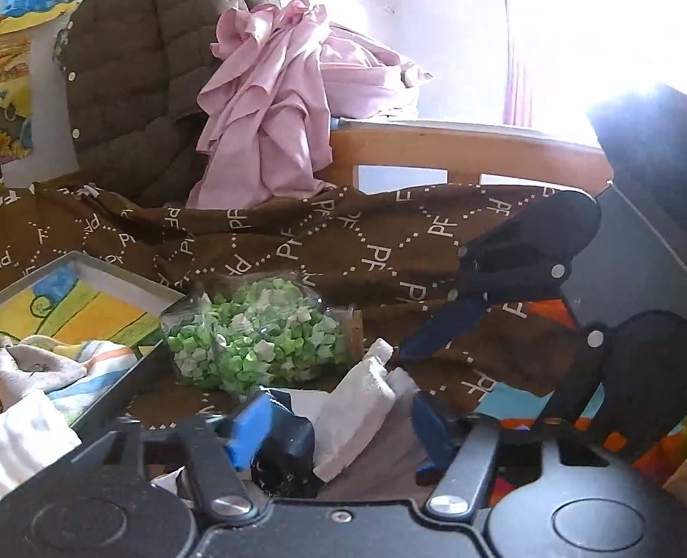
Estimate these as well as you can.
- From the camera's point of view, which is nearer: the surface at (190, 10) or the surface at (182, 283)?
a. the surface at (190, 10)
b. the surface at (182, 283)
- b.
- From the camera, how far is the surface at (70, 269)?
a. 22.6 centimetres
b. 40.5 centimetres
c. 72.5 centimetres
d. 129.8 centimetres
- b.
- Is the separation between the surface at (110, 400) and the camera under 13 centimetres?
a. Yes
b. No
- b.
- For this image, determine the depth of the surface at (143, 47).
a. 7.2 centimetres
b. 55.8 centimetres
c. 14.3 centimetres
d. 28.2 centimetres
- b.
